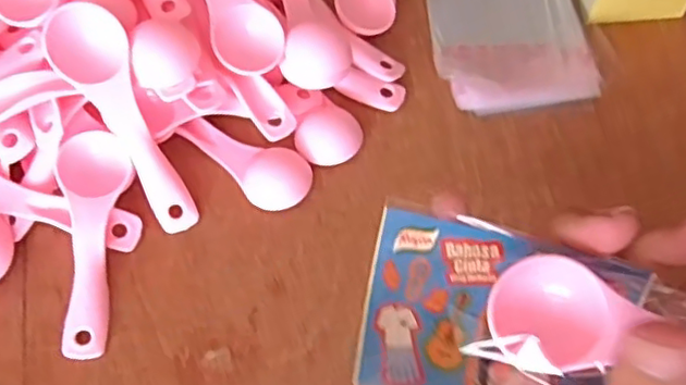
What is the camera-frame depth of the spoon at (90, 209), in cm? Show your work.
Opposite edges: (94, 129), (94, 359)
Real size across the view: about 11.7 cm
Apparent size = 359 - 129 = 230 px
Focal length: about 670 px
Distance from the camera = focal length * real size / apparent size = 670 * 11.7 / 230 = 34.1 cm
